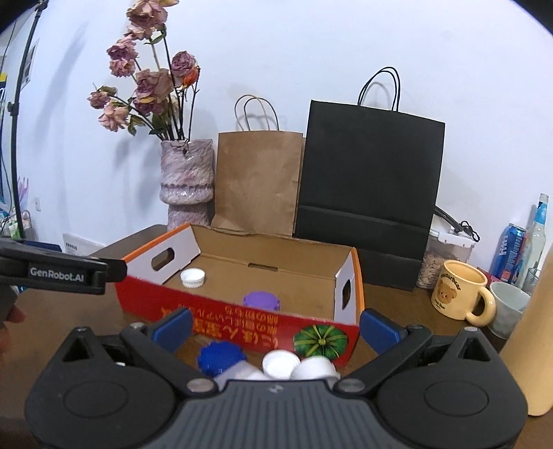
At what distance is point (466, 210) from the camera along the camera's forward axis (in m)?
0.479

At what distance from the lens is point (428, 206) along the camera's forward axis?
1.324ft

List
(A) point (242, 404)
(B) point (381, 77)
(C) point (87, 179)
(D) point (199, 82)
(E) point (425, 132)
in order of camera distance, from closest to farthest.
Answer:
1. (A) point (242, 404)
2. (E) point (425, 132)
3. (B) point (381, 77)
4. (D) point (199, 82)
5. (C) point (87, 179)

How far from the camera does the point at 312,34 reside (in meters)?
0.436

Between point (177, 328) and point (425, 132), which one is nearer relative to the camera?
point (177, 328)

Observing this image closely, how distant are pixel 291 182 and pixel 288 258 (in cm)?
16.1

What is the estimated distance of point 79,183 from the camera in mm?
832

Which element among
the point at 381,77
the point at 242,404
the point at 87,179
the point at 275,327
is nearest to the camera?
the point at 242,404

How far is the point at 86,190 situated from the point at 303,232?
0.928m

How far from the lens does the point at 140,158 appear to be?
697 millimetres

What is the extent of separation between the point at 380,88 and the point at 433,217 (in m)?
0.303

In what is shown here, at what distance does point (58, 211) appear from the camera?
37.58 inches

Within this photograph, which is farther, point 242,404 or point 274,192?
point 274,192

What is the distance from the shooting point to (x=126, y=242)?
57.0 centimetres

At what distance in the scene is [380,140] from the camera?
401 millimetres

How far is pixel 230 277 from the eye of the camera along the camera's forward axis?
46.5 centimetres

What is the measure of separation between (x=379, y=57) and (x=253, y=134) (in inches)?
13.65

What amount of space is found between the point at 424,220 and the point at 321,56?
0.423 meters

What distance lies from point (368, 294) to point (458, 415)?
0.432m

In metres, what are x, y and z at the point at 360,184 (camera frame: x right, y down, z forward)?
(0.150, -0.118, 0.437)

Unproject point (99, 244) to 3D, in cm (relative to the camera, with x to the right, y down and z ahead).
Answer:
(-75.2, -2.3, 89.8)

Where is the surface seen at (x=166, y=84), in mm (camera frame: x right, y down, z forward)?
(-219, -326, 396)

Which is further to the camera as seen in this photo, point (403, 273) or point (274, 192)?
point (274, 192)
